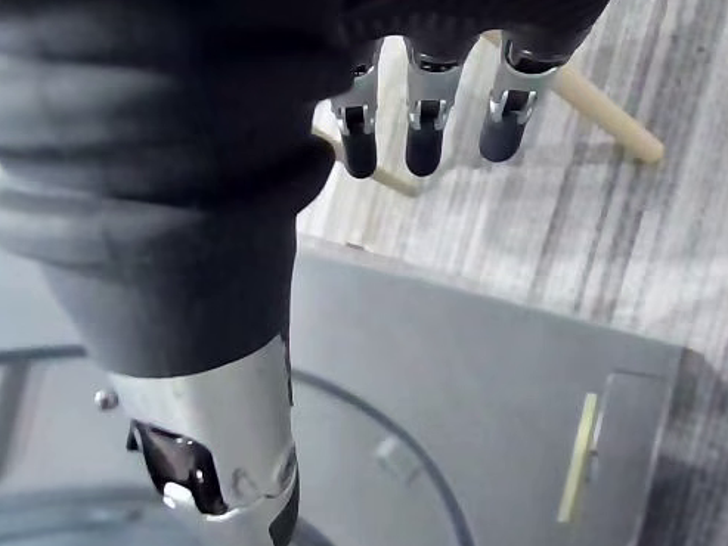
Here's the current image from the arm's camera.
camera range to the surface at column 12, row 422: 14.7 centimeters.
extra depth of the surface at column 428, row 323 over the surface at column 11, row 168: 18.7 centimeters.
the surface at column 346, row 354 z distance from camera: 21.3 centimeters.
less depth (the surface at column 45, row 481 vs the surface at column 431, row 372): The surface at column 45, row 481.
